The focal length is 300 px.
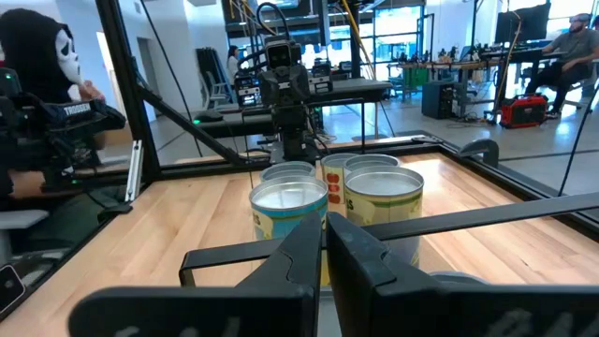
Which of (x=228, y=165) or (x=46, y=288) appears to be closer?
(x=46, y=288)

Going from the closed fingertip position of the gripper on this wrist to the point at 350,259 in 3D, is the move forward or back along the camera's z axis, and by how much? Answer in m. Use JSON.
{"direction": "back", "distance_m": 0.033}

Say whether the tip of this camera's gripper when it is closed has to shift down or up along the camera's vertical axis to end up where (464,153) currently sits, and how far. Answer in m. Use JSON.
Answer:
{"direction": "up", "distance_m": 0.054}

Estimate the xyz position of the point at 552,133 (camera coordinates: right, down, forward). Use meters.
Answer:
(3.236, -0.464, 3.809)

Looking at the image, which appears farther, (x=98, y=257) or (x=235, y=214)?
(x=235, y=214)

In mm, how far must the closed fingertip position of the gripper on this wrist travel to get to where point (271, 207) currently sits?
138

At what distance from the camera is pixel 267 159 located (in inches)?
30.53

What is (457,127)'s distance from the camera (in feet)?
14.70

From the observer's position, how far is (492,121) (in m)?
4.41

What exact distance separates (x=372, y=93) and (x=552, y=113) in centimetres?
462.9

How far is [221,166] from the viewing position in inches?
30.61

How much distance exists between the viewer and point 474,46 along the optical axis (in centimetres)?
463.1

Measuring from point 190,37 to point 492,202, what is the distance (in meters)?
5.37

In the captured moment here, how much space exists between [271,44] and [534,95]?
4.97m

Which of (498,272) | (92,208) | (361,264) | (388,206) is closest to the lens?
(361,264)

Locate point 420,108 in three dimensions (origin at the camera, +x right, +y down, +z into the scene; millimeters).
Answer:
(2334, -1172, 5733)

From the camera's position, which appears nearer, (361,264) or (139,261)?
(361,264)

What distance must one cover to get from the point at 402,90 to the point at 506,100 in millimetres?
1720

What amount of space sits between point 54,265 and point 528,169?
3.52m

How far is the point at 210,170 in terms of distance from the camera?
769 mm

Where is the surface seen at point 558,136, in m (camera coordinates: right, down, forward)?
(3.182, -0.412, 3.665)

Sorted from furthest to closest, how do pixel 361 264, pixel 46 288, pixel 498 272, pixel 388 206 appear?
pixel 46 288, pixel 498 272, pixel 388 206, pixel 361 264

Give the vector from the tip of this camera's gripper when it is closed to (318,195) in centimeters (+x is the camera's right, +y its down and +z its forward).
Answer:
(0.8, 0.3, 15.3)

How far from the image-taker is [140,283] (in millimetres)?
387

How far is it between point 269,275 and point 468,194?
0.57 metres

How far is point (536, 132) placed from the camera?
3.92 meters

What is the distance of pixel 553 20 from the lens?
3991 millimetres
